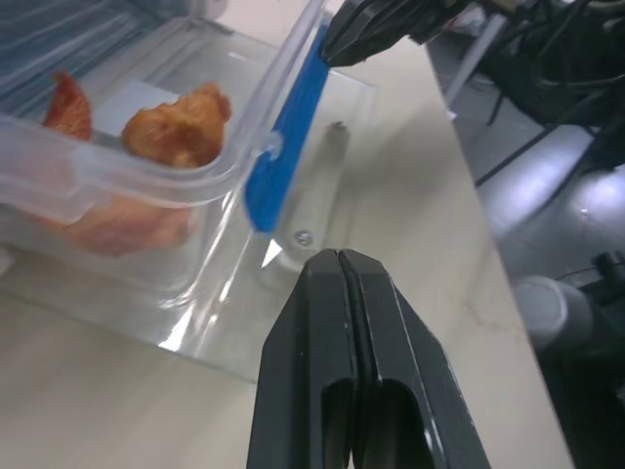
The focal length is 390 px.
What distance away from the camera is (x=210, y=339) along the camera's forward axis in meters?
0.15

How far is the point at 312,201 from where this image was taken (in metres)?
0.21

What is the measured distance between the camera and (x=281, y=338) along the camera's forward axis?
0.07 metres

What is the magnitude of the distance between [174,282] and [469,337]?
0.14m

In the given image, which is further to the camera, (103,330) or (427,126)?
(427,126)

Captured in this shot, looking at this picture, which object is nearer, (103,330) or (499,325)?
(103,330)

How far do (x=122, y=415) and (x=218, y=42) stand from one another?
25.2 cm

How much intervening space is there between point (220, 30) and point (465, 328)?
0.27m

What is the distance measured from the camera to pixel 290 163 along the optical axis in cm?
17.1

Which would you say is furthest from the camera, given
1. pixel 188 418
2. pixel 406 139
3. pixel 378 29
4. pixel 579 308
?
pixel 579 308

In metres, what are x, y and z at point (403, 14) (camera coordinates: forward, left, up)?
(0.191, -0.046, 0.111)

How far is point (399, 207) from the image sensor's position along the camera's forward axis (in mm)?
230

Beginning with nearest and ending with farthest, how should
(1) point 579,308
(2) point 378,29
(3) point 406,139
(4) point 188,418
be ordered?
(4) point 188,418
(2) point 378,29
(3) point 406,139
(1) point 579,308

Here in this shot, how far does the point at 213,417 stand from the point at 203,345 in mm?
27

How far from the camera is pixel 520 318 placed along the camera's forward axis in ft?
0.67

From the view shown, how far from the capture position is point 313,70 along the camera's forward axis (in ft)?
0.62

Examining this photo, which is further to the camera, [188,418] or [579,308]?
[579,308]

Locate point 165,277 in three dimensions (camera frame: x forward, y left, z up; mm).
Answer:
(164, 63, -17)

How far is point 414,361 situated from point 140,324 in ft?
0.41

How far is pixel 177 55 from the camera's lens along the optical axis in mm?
251

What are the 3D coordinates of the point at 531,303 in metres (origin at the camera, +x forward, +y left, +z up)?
(0.396, -0.227, -0.070)

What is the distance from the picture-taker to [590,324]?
366 mm
